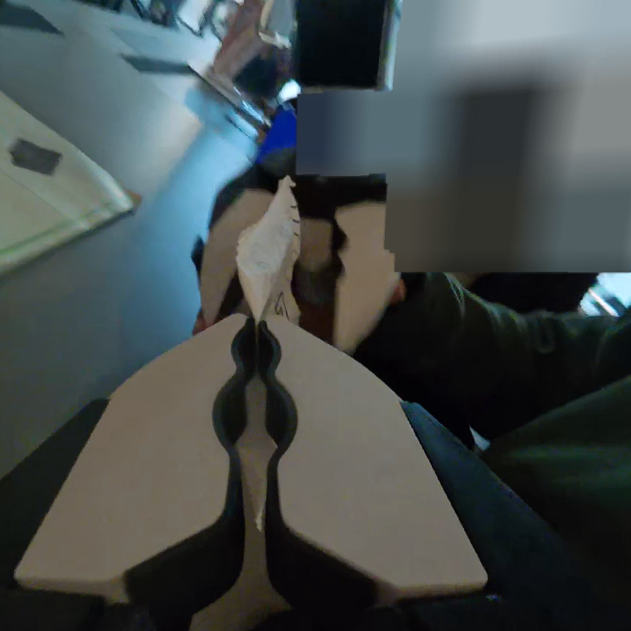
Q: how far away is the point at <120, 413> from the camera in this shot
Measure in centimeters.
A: 8.6 centimeters
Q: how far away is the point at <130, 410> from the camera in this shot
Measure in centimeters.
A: 8.8 centimeters
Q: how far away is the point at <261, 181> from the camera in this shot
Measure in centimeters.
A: 26.1 centimeters
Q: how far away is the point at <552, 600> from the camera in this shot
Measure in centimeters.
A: 6.3 centimeters
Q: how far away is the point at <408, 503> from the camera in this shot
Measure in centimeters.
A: 7.5 centimeters
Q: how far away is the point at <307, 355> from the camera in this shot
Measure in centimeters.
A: 10.8 centimeters
